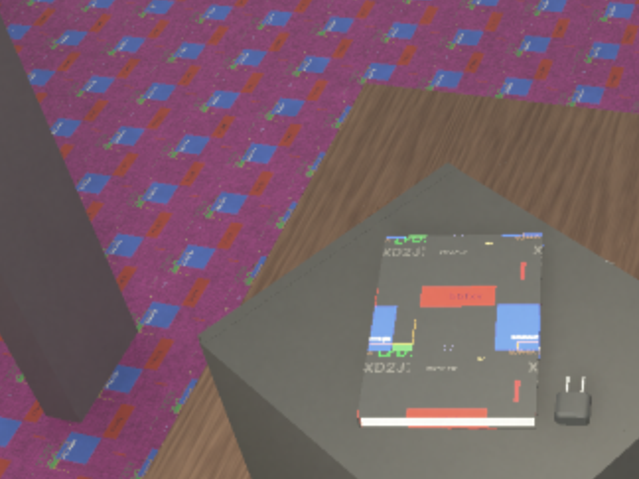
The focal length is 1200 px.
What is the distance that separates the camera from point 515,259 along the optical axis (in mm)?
1084

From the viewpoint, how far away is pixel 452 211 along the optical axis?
45.93 inches

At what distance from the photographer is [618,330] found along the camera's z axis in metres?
1.020

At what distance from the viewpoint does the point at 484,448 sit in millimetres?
954

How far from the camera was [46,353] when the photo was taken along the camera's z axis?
250.1 centimetres
